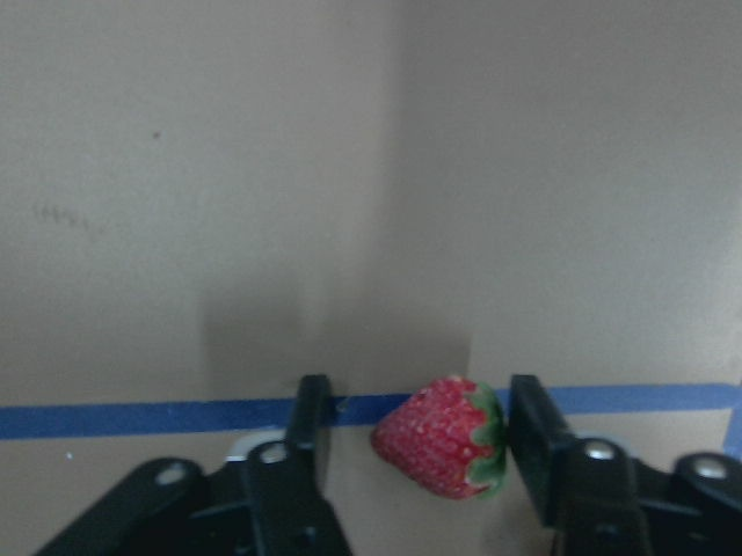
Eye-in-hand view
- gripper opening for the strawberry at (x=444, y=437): 3.0 cm.
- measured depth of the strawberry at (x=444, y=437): 13.4 cm.
